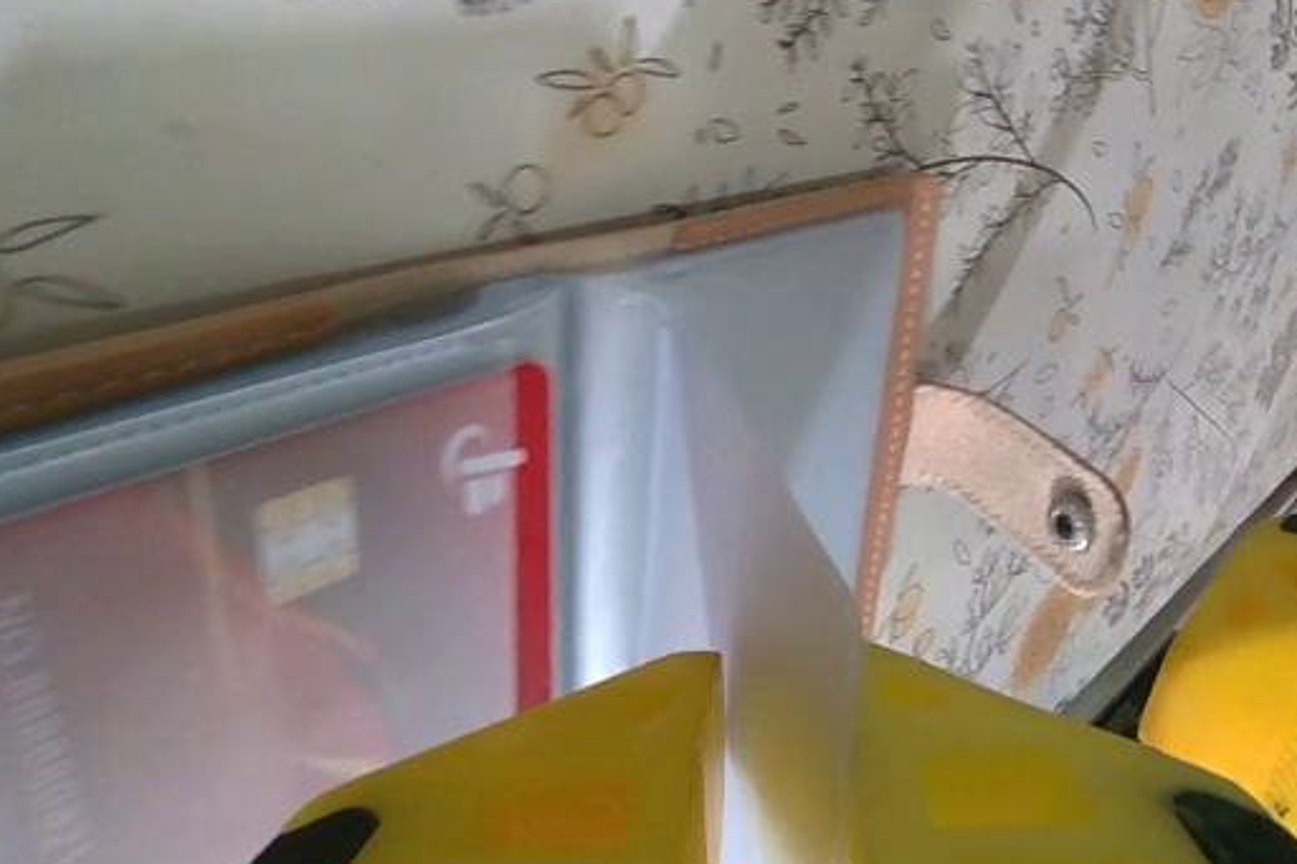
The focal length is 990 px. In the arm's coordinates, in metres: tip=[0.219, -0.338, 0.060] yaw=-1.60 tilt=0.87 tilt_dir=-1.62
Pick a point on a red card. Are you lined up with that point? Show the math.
Red card: at (244, 599)
Going straight down, the gripper lands at: (774, 694)
Offset right in the image ≈ -0.030 m
Offset up in the image ≈ 0.013 m
Image right, in the arm's axes = (cos(yaw), sin(yaw)) = (cos(-1.60), sin(-1.60)) = (-0.029, -1.000)
Image up, in the arm's axes = (-sin(yaw), cos(yaw)) = (1.000, -0.029)
Move = offset right × image right + offset up × image up = -0.030 × (-0.029, -1.000) + 0.013 × (1.000, -0.029) = (0.014, 0.030) m
Target = tip + move = (0.219, -0.338) + (0.014, 0.030) = (0.233, -0.308) m
Distance to move = √(0.014² + 0.030²) = 0.033 m
Lined up (within 0.02 m)? 0.033 ≥ 0.02, so no
